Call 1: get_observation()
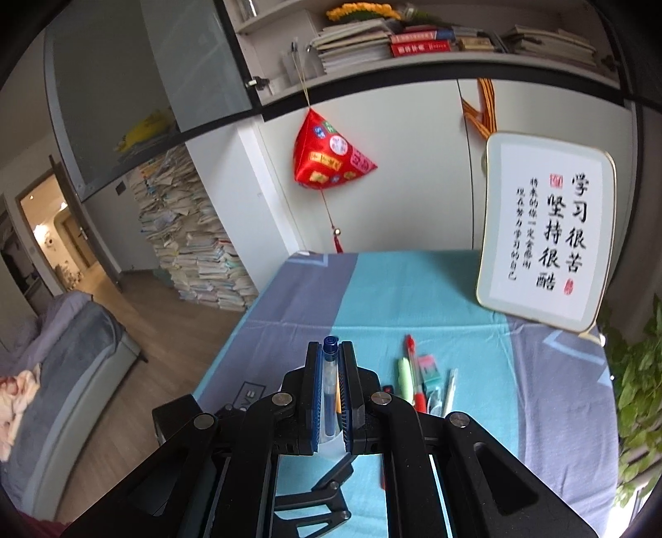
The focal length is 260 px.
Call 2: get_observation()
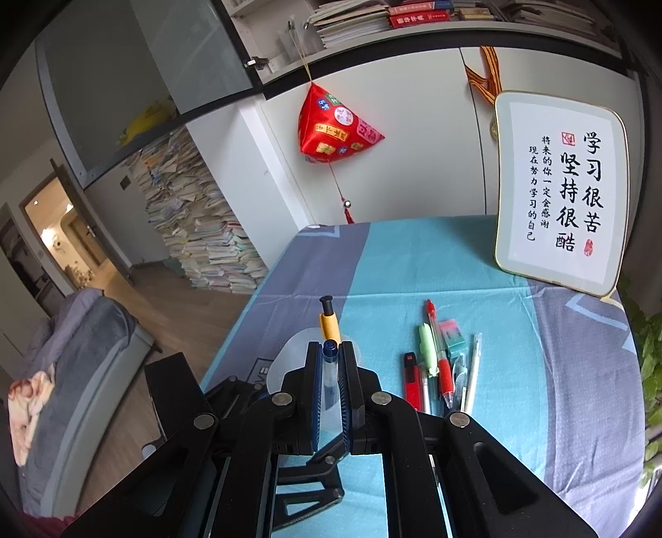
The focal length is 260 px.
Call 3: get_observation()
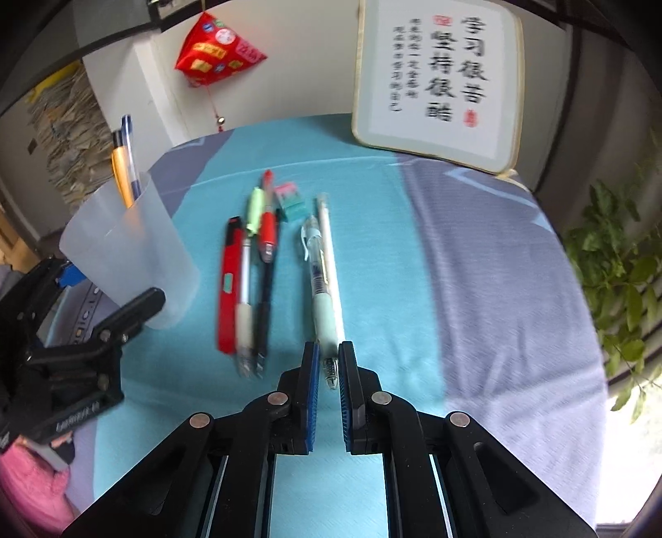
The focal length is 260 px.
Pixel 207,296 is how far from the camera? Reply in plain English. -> 17.5 cm.
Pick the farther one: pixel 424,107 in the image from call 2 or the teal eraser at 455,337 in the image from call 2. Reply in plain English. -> My answer is pixel 424,107 in the image from call 2.
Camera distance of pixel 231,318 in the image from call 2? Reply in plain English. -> It's 126.9 cm away.
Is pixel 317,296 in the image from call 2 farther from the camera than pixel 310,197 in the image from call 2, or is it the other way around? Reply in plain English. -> Pixel 310,197 in the image from call 2 is further away.
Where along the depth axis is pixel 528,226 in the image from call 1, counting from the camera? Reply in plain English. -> Looks like 24.0 cm.
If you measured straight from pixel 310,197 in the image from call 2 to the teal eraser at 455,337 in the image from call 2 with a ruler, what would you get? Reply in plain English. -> About 61.3 cm, straight-line.
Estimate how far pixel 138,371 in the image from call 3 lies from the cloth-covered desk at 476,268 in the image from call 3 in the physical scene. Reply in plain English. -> Just about 26.1 cm.
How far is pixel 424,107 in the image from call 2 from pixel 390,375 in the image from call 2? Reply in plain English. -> ~52.9 cm
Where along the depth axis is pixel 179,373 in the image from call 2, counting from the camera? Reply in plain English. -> The depth is 11.6 cm.
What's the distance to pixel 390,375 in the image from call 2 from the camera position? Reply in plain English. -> About 24.9 cm.
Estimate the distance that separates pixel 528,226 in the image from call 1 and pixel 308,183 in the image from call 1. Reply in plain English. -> Close to 41.0 cm.
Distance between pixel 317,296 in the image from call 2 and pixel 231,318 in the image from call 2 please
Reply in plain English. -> Close to 103.6 cm.
